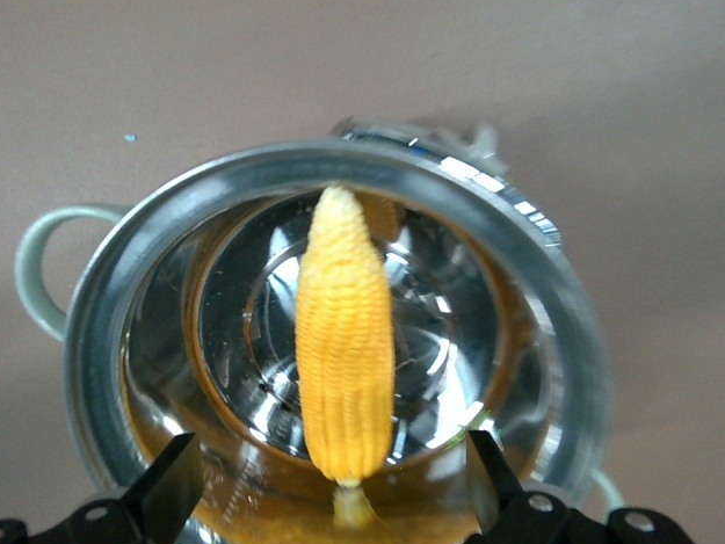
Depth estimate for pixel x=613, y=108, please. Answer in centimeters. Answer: It's about 27 centimeters away.
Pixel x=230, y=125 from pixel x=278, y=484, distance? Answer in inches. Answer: About 9 inches apart.
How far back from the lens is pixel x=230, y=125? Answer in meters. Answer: 0.30 meters from the camera.
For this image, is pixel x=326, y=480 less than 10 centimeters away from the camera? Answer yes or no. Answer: No
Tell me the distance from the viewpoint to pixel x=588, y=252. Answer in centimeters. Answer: The depth is 30 centimeters.
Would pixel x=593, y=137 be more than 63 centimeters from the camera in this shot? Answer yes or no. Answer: No
